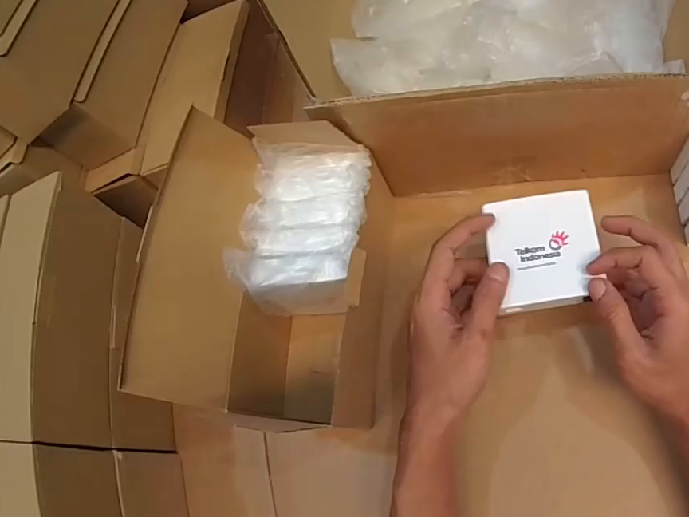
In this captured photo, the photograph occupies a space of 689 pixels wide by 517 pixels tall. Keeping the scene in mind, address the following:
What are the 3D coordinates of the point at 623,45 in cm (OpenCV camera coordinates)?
(24.4, -20.8, 37.5)

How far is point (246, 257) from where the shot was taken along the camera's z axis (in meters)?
0.370

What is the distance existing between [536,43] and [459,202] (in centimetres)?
16.4

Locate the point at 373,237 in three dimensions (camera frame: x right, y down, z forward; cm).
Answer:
(2.6, -1.9, 45.4)

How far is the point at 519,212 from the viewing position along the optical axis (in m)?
0.355

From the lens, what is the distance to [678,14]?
0.297 metres

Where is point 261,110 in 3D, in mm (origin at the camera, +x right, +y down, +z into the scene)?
(-108, -168, 562)

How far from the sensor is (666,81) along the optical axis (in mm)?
272

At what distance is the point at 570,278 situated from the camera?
1.061ft

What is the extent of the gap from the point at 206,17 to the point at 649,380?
57.9cm

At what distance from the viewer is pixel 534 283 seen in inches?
13.12

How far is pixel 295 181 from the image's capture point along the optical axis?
0.387 metres

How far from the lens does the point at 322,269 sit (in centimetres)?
36.1

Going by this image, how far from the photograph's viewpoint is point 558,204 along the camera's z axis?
0.347m

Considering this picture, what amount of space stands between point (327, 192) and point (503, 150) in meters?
0.146

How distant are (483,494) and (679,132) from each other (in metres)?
0.344
